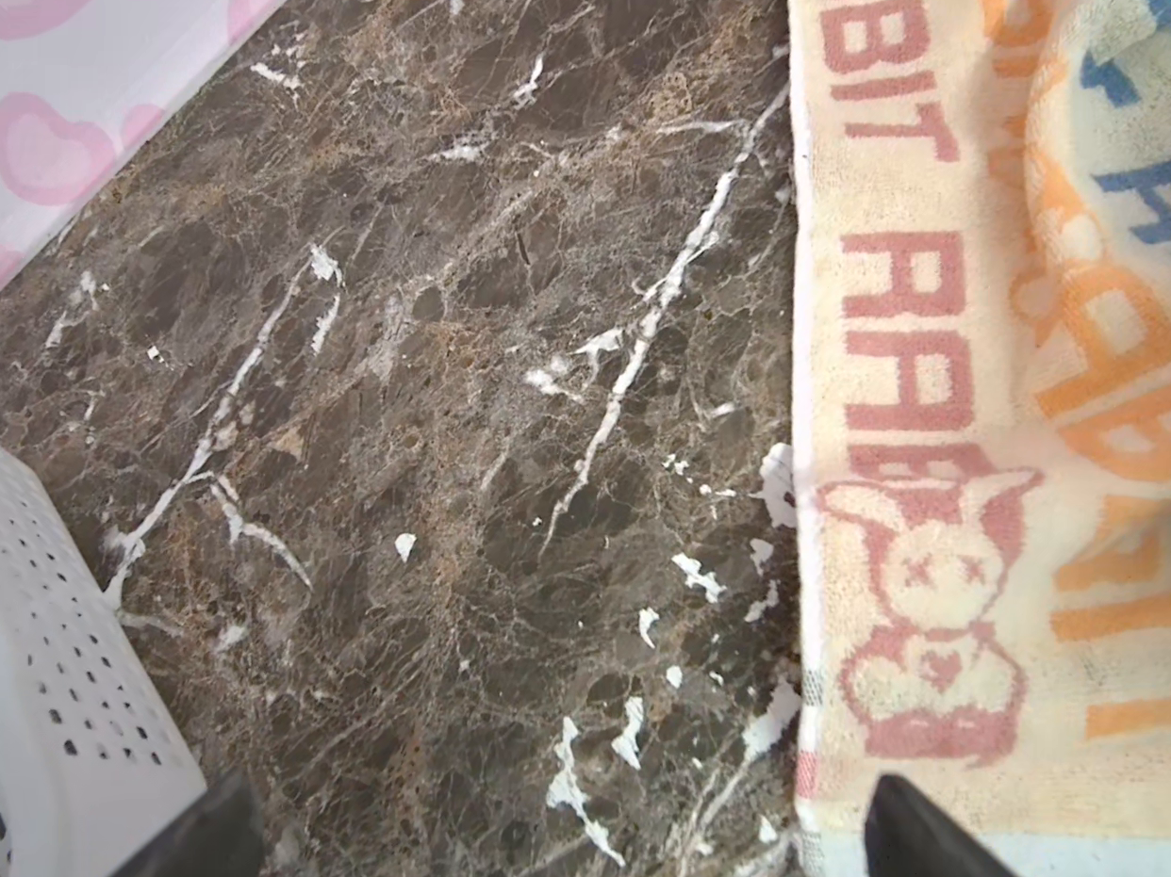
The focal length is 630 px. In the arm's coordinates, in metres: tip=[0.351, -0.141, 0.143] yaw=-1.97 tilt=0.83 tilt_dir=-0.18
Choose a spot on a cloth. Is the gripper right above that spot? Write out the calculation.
Cloth: pixel (1143, 251)
Where the gripper would land: (640, 742)
Gap right in the picture ≈ 0.179 m
Gap up in the picture ≈ 0.144 m
Picture right, in the arm's axes = (cos(yaw), sin(yaw)) = (cos(-1.97), sin(-1.97)) = (-0.389, -0.921)
Picture up, in the arm's axes = (-sin(yaw), cos(yaw)) = (0.921, -0.389)
Move = gap right × picture right + gap up × picture up = 0.179 × (-0.389, -0.921) + 0.144 × (0.921, -0.389) = (0.063, -0.221) m
Goal = tip + move = (0.351, -0.141) + (0.063, -0.221) = (0.414, -0.362) m
Length of the move = √(0.063² + (-0.221)²) = 0.230 m
Lined up (within 0.02 m)? 0.230 ≥ 0.02, so no
